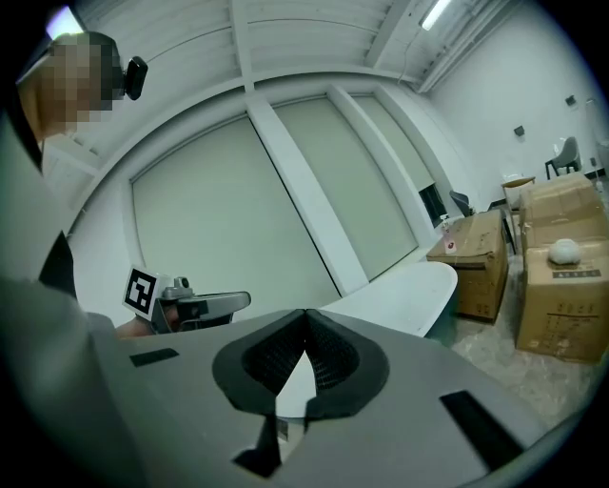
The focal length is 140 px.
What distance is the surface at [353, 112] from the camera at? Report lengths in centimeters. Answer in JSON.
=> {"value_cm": 127}
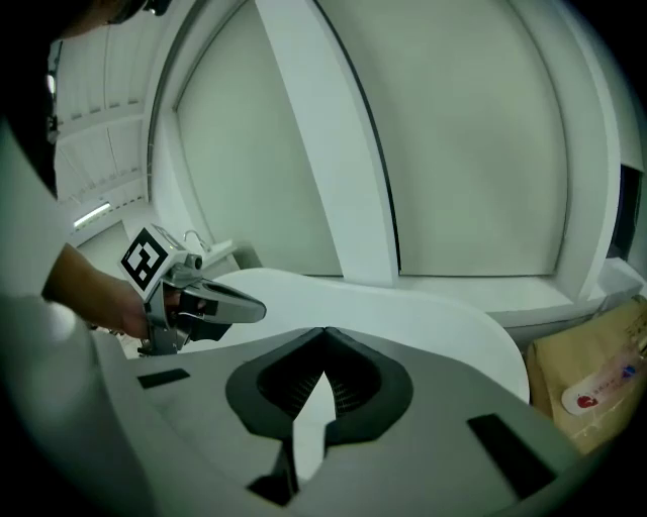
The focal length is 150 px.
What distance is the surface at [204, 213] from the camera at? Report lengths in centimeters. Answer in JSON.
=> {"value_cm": 140}
